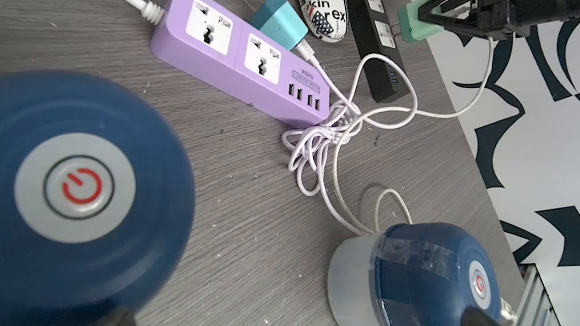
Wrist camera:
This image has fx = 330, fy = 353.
(1) Compared with the right side of the image, does the left side show more or less of the purple power strip?
Solution: more
(2) Is the purple power strip neither left of the centre nor in the exact middle of the photo?
Solution: no
